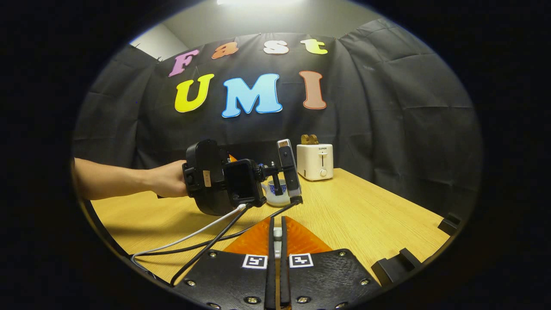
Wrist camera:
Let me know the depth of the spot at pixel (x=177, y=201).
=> 361 millimetres
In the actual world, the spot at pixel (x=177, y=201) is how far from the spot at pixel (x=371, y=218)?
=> 565 millimetres
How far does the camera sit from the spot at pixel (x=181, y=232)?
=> 200 millimetres
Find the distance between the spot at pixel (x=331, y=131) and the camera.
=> 766 millimetres
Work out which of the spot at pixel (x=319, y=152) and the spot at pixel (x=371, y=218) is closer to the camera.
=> the spot at pixel (x=371, y=218)
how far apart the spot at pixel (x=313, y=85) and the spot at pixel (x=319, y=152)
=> 535 millimetres
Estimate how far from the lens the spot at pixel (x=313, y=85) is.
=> 726 millimetres
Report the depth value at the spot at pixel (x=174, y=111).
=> 683 millimetres
